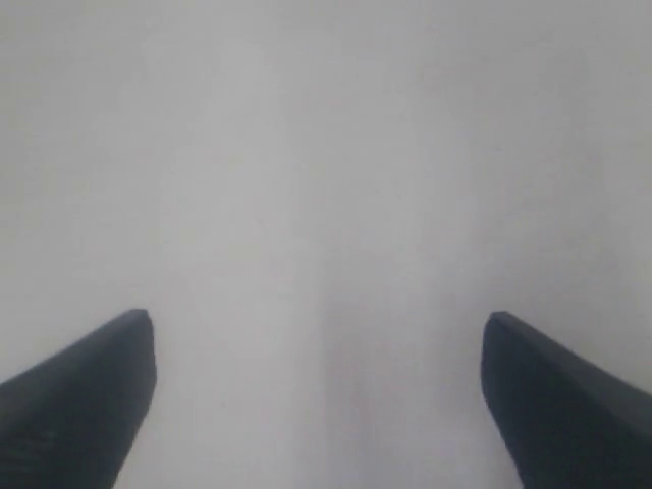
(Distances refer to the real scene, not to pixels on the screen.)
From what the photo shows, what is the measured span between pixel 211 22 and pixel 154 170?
0.319 ft

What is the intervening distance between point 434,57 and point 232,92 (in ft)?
0.380

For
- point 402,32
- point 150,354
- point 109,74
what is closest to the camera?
point 150,354

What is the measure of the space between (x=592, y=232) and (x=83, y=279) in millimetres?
281

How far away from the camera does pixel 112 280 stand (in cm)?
30.2

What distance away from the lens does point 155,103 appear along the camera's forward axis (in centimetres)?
31.4

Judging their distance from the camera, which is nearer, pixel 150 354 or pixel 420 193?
pixel 150 354

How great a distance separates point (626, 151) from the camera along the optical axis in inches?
8.60

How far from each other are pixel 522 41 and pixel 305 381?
0.195 m

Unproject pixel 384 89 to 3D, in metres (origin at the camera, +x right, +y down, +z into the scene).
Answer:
(0.031, -0.069, 0.260)

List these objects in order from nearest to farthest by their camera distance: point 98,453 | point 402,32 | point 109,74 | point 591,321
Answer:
point 98,453
point 591,321
point 402,32
point 109,74

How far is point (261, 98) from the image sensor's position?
0.936ft

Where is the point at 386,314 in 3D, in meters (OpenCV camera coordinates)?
(0.030, 0.044, 0.238)

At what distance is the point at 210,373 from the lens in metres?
0.263

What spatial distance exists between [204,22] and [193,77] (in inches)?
1.42

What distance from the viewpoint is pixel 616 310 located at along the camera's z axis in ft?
0.684

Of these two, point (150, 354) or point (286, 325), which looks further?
point (286, 325)

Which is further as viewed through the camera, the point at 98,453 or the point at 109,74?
the point at 109,74

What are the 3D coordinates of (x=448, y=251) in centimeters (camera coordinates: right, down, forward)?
(5.8, 1.4, 23.3)

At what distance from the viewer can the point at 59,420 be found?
79 millimetres

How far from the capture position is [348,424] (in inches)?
9.27

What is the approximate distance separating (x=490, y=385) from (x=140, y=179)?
251 millimetres

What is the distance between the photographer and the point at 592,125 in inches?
8.85
